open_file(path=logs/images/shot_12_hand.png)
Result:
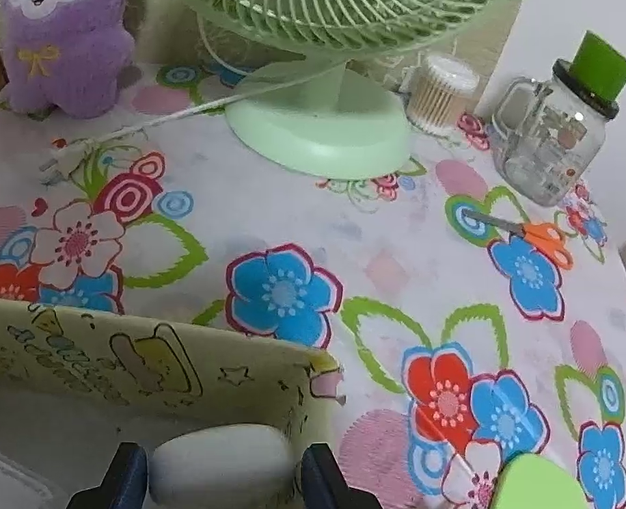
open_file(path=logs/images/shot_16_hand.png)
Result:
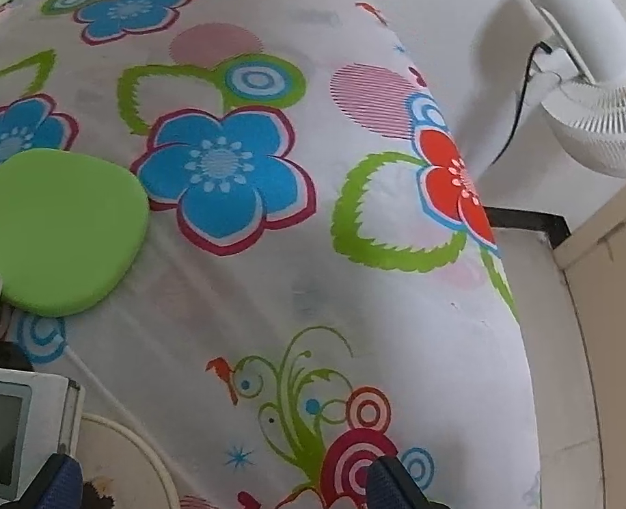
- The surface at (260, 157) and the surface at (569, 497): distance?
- 119.7 cm
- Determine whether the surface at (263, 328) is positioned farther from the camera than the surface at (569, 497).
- no
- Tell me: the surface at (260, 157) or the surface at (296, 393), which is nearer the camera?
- the surface at (296, 393)
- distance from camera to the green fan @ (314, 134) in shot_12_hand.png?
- 34.0 cm
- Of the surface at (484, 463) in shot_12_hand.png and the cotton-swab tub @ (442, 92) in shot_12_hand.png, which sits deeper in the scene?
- the cotton-swab tub @ (442, 92) in shot_12_hand.png
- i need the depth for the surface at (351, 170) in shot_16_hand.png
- 19.1 cm
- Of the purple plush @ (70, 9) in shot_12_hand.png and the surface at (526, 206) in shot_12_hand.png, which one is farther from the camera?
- the surface at (526, 206) in shot_12_hand.png
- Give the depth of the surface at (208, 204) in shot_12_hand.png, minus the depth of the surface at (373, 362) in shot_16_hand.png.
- 14.8 cm
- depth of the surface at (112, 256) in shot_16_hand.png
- 14.4 cm
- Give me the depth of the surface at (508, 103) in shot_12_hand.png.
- 40.6 cm
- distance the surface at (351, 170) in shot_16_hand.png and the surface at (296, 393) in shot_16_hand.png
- 10.3 cm
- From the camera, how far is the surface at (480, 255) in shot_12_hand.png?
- 32.7 cm
